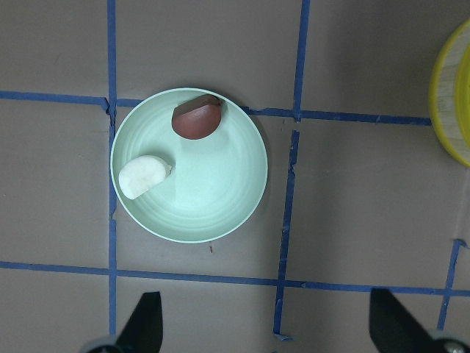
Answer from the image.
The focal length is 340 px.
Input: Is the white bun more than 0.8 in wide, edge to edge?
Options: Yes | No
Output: Yes
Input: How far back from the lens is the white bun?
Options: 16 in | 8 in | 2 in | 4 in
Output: 16 in
